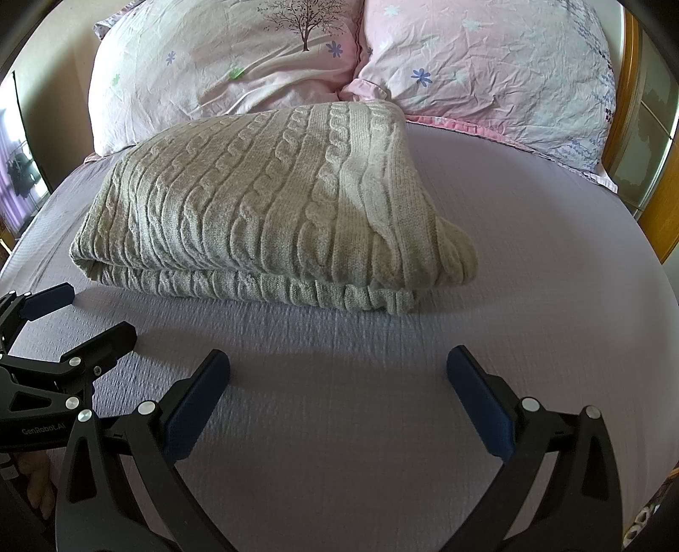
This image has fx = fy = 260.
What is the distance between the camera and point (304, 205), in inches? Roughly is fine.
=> Point (304, 205) sits about 4 in away.
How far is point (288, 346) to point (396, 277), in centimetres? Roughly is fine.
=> Roughly 6 cm in a straight line.
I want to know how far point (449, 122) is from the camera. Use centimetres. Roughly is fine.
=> Around 30 cm.
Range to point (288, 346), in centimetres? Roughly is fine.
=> Somewhere near 12 cm.
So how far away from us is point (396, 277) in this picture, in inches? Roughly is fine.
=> It's roughly 4 in from the lens.
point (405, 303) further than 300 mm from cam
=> no
